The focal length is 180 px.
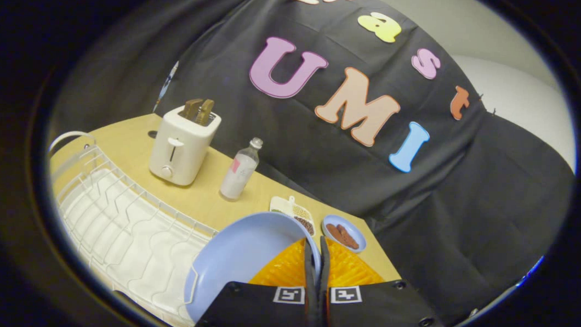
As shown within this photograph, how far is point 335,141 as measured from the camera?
28.91 inches

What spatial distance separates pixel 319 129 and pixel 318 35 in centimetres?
48.7

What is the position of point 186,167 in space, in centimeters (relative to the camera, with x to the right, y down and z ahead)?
(-22.8, 0.8, 34.4)

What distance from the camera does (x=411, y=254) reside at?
72.5 centimetres

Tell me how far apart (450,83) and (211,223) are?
50.39 inches

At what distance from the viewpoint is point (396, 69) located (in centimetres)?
60.7

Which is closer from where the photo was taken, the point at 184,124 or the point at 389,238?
the point at 184,124

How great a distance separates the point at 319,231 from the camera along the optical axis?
1.651ft

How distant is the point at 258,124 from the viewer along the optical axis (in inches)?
27.86

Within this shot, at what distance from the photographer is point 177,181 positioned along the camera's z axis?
0.351 meters

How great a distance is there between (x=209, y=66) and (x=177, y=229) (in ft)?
2.279

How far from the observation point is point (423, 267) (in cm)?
61.3

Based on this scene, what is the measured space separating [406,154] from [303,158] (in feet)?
1.691

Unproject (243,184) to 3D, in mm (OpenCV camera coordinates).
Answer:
(-113, 56, 416)

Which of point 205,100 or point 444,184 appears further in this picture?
point 444,184

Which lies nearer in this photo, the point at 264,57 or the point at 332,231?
the point at 332,231

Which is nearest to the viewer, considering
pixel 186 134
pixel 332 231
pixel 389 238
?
pixel 186 134

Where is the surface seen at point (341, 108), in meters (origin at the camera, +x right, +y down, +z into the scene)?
(0.202, -0.262, 0.685)

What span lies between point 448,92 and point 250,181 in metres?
1.113

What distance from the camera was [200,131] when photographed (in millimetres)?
330

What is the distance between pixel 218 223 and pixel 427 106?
1.011 metres

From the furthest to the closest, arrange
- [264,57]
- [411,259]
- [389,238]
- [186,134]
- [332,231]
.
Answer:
[389,238]
[411,259]
[264,57]
[332,231]
[186,134]

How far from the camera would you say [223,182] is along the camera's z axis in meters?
0.414
